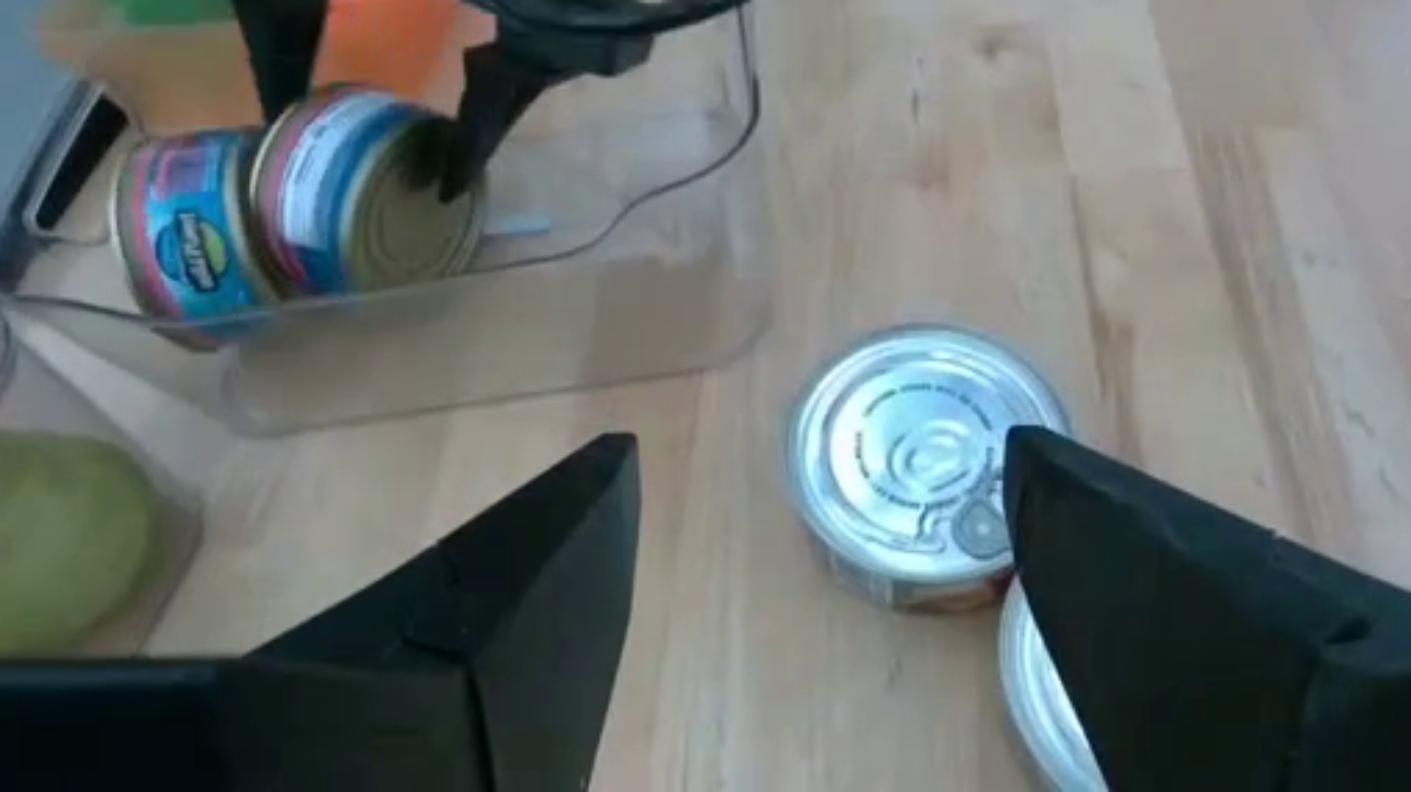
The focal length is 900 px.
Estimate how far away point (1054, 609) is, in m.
0.09
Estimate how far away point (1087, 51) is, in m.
0.40
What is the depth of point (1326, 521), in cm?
26.5
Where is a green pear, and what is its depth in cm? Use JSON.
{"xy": [45, 571], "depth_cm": 27.7}
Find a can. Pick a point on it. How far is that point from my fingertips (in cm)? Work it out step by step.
Where the fingertips would meet: at (818, 458), depth ≈ 11.0 cm
Can: at (909, 407), depth ≈ 27.1 cm
Forward = object depth − fingertip depth = 27.1 − 11.0 = 16.1 cm
Right of the fingertips ≈ 4.2 cm
Down from the fingertips ≈ 1.3 cm
Distance = √(forward² + right² + down²) = √(16.1² + 4.2² + 1.3²) = 16.7 cm
